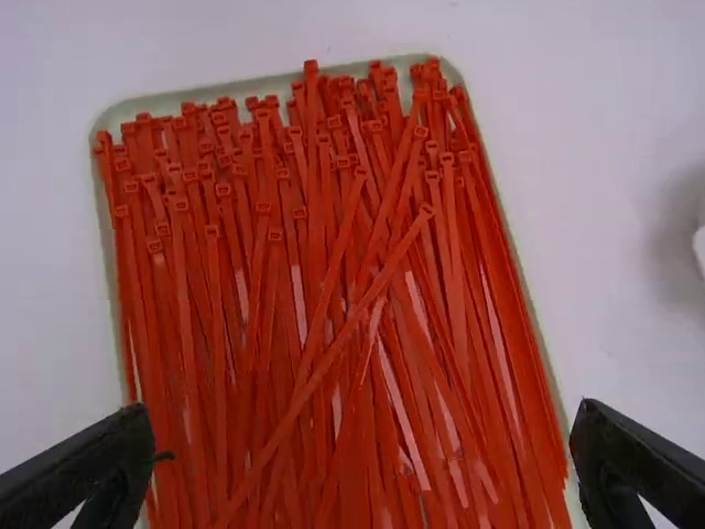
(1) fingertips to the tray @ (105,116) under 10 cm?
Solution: no
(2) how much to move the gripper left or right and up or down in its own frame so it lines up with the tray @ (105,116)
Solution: left 17.5 cm and up 3.8 cm
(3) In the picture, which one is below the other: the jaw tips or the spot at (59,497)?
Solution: the spot at (59,497)
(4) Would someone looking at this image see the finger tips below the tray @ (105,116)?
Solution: yes
